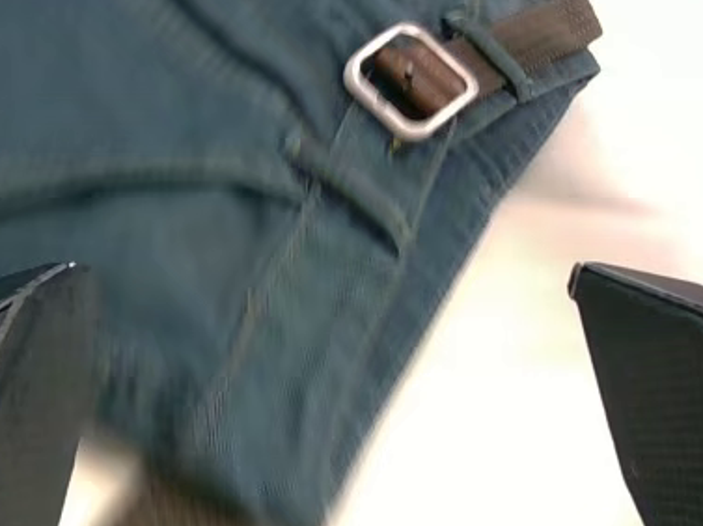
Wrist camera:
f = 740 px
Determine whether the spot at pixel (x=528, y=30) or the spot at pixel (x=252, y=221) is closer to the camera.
the spot at pixel (x=252, y=221)
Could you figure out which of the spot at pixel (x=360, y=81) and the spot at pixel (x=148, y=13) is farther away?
the spot at pixel (x=360, y=81)
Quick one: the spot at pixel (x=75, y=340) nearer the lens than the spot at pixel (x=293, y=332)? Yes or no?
yes
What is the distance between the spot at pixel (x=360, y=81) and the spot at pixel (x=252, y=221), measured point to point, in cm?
about 7.8 cm
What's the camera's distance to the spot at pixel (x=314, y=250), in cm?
about 22.5 cm
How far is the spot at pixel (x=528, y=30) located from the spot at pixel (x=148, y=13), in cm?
about 18.8 cm
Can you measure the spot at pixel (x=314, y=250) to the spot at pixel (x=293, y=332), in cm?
about 3.0 cm
